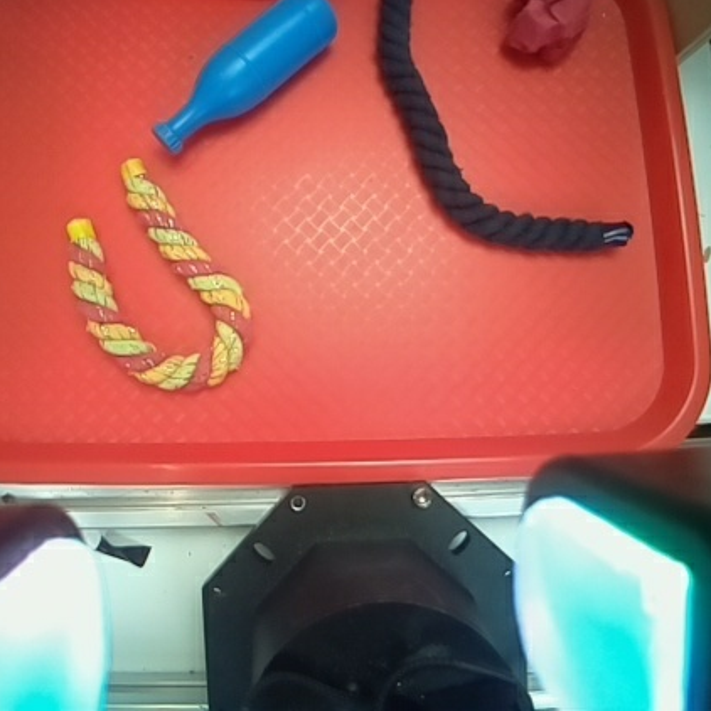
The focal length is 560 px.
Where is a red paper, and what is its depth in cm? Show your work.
Location: (551, 5)
Edges: (514, 1), (589, 20)
Size in pixels = sqrt((589 - 514)^2 + (20 - 1)^2) = 77 px
Physical size ≈ 4.1 cm
Distance = focal length * physical size / size in pixels = 560 * 4.1 / 77 = 29.8 cm
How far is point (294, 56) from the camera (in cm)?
26.5
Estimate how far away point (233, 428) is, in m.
0.265
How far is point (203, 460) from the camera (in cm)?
25.2
